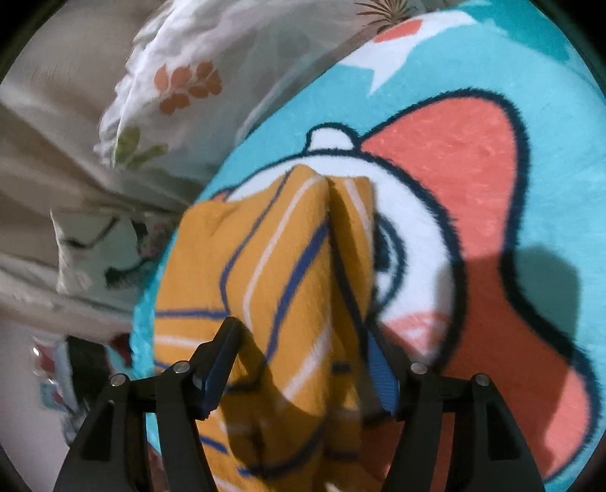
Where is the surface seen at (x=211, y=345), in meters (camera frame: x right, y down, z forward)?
(-0.038, 0.037, 0.091)

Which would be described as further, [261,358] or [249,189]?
[249,189]

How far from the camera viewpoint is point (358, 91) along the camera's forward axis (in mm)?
153

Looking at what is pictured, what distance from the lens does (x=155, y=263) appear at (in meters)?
0.463

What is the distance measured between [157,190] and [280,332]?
1.346 ft

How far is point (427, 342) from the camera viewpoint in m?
0.093

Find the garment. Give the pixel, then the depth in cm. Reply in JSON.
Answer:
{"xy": [288, 272], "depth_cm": 10.4}

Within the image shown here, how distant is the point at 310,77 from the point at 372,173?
0.527ft

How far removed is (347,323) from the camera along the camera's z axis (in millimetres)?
106

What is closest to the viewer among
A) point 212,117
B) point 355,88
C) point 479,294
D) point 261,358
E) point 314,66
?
point 479,294

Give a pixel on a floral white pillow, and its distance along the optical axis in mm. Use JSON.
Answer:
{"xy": [181, 86], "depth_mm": 168}

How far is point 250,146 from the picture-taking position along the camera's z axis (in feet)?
0.835

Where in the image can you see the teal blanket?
(549, 189)

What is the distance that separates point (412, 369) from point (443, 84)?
6.66 inches

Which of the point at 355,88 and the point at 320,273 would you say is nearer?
the point at 320,273

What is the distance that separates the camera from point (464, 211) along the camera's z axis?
91 millimetres

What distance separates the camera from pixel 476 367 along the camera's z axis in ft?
0.241

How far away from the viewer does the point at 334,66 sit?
0.179 m

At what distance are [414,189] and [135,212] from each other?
1.549ft

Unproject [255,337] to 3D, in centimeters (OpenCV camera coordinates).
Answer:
(-2.1, 3.8, 10.8)
